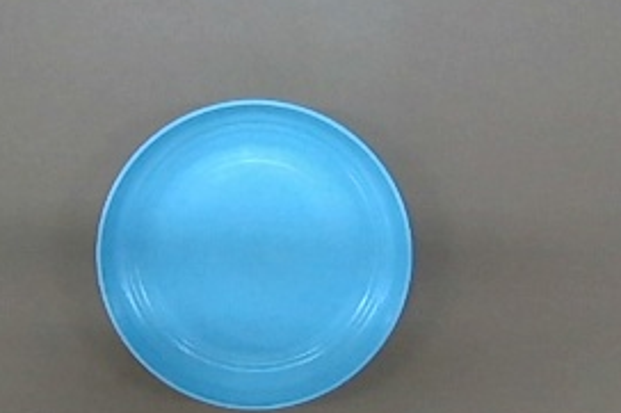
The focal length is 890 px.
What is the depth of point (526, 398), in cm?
58.9
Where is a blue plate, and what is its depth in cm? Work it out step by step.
Location: (254, 229)
Endpoints: (144, 144), (364, 364)
Size in the image = sqrt((364 - 144)^2 + (364 - 144)^2) = 311 px
Actual size: about 19.6 cm
Distance from the camera = focal length * actual size / size in the image = 890 * 19.6 / 311 = 56.1 cm
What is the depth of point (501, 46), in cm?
57.1
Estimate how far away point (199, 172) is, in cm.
56.9
